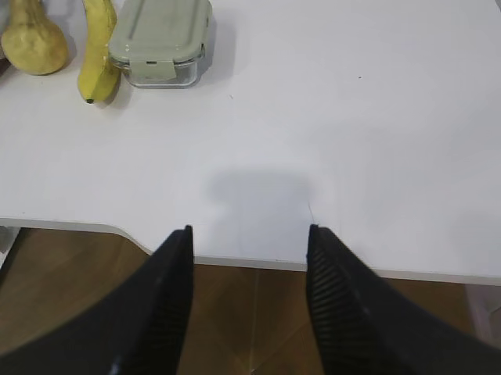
Q: From the camera's point of view, which way should the gripper move to get away from the banana at x=98, y=78, right or left?
A: Right.
Q: If the yellow skin at x=34, y=42 were pushed to the left in the image, would it end up nearer the photo's centre?
A: No.
Q: Quick one, camera's view: which side of the banana at x=98, y=78 is farther from the gripper, right or left?
A: Left.
